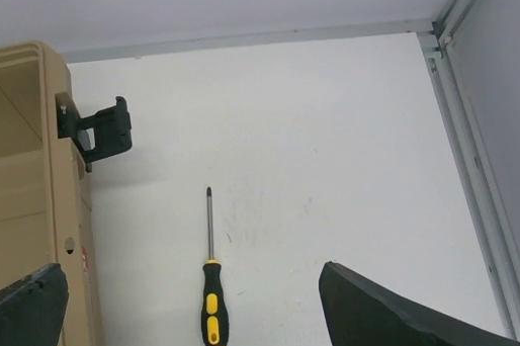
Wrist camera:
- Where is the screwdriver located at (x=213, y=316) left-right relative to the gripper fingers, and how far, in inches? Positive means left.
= -0.7
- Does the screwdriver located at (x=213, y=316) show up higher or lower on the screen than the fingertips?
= lower
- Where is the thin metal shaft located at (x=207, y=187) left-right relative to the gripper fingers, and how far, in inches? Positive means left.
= -0.5
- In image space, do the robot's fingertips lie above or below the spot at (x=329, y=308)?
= above
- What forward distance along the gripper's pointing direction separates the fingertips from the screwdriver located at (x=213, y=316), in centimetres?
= 13.5
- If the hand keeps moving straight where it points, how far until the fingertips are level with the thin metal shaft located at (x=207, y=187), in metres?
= 0.298
